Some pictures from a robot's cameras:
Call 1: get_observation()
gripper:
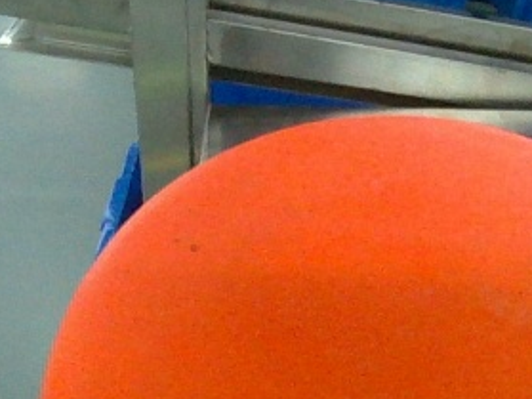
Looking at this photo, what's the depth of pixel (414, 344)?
roughly 6.1 cm
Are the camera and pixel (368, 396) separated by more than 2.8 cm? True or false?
true
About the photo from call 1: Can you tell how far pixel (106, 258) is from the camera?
roughly 7.4 cm
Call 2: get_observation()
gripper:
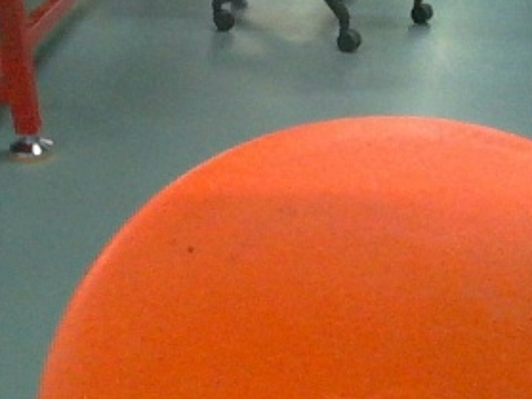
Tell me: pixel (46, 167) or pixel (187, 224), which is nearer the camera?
pixel (187, 224)
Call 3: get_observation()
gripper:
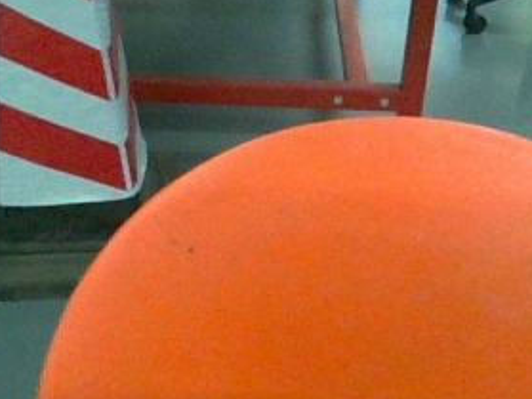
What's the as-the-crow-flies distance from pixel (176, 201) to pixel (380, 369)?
roughly 2.8 cm
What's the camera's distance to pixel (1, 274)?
roughly 105.6 cm
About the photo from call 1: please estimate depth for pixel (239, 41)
roughly 68.6 cm
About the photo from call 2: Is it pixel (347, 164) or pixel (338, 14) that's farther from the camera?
pixel (338, 14)
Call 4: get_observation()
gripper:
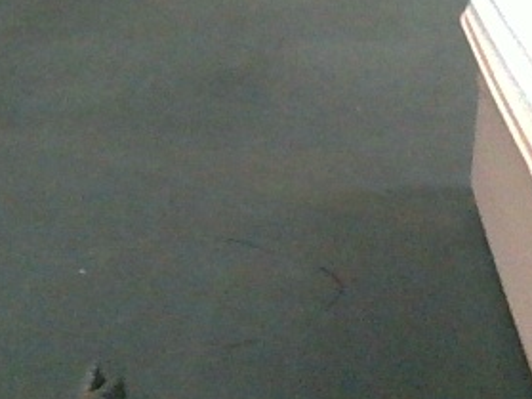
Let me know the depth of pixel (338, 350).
roughly 44.1 cm
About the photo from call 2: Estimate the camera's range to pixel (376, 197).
roughly 7.6 cm
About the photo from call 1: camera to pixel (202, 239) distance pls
roughly 7.0 cm
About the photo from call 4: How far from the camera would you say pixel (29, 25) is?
roughly 93.5 cm
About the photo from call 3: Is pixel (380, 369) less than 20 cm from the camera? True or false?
true
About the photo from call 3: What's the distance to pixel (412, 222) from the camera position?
roughly 7.3 cm
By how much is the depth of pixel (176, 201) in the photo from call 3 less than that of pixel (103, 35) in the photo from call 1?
63.7 cm
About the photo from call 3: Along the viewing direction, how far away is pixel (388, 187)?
roughly 7.6 cm
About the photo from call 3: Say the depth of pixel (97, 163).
roughly 106.2 cm
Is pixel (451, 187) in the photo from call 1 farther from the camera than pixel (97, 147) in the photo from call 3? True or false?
false
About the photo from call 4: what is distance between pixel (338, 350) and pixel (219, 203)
roughly 18.1 cm
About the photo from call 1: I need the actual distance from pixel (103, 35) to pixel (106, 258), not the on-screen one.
roughly 67.5 cm
